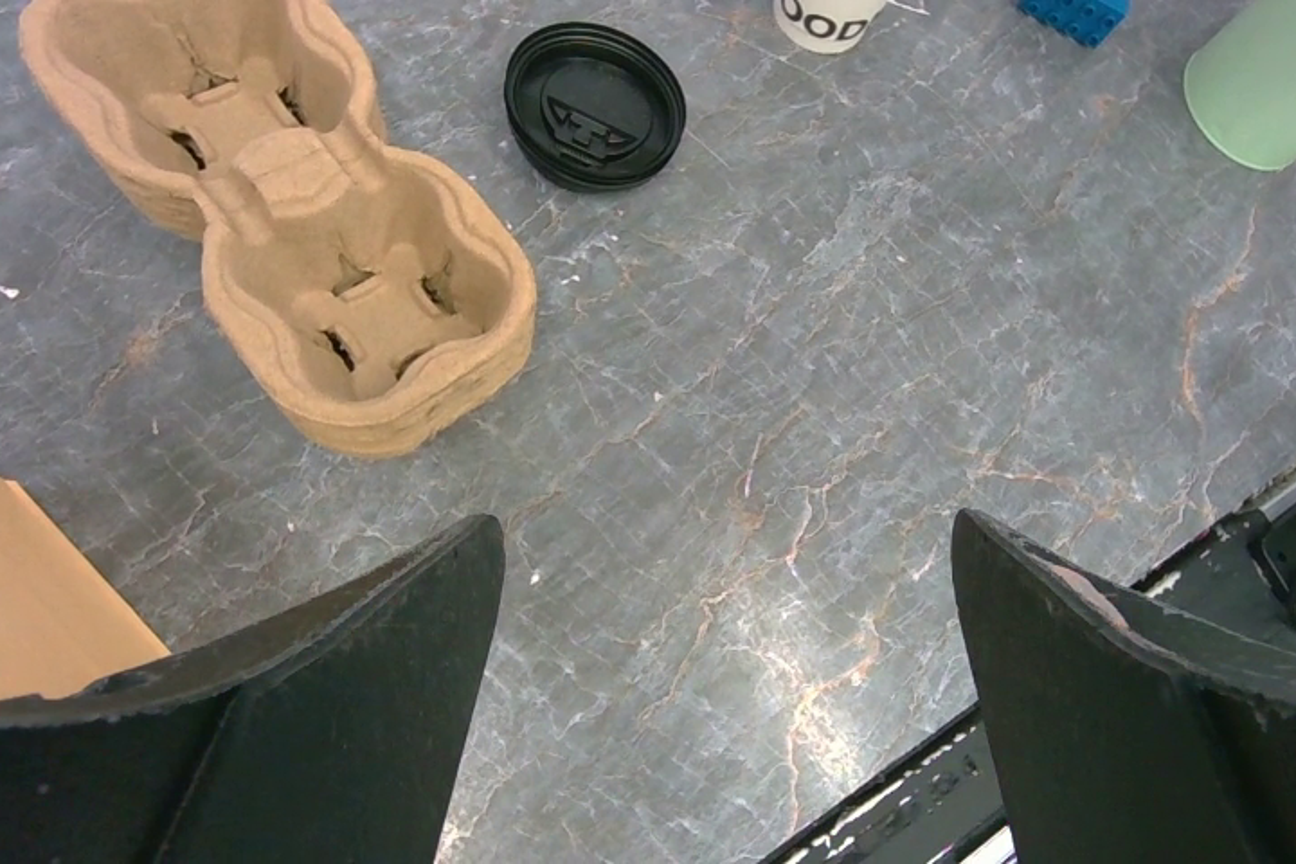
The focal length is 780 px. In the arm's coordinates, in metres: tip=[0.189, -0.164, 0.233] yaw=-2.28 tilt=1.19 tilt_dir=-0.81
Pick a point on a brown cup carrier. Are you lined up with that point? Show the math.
Brown cup carrier: pixel (369, 279)
Where the gripper would land if it went straight down: (615, 616)
Error right in the image ≈ -0.113 m
Error up in the image ≈ 0.136 m
Image right, in the arm's axes = (cos(yaw), sin(yaw)) = (cos(-2.28), sin(-2.28)) = (-0.651, -0.759)
Image up, in the arm's axes = (-sin(yaw), cos(yaw)) = (0.759, -0.651)
Move = error right × image right + error up × image up = -0.113 × (-0.651, -0.759) + 0.136 × (0.759, -0.651) = (0.177, -0.003) m
New position = tip + move = (0.189, -0.164) + (0.177, -0.003) = (0.366, -0.167) m
Distance to move = √(0.177² + (-0.003)²) = 0.177 m
Lined up (within 0.02 m)? 0.177 ≥ 0.02, so no
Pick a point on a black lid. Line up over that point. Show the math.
Black lid: pixel (591, 89)
Where the gripper would land if it went straight down: (615, 616)
Error right in the image ≈ -0.025 m
Error up in the image ≈ 0.273 m
Image right, in the arm's axes = (cos(yaw), sin(yaw)) = (cos(-2.28), sin(-2.28)) = (-0.651, -0.759)
Image up, in the arm's axes = (-sin(yaw), cos(yaw)) = (0.759, -0.651)
Move = error right × image right + error up × image up = -0.025 × (-0.651, -0.759) + 0.273 × (0.759, -0.651) = (0.223, -0.159) m
New position = tip + move = (0.189, -0.164) + (0.223, -0.159) = (0.412, -0.323) m
Distance to move = √(0.223² + (-0.159)²) = 0.274 m
Already lined up (within 0.02 m)? 0.274 ≥ 0.02, so no
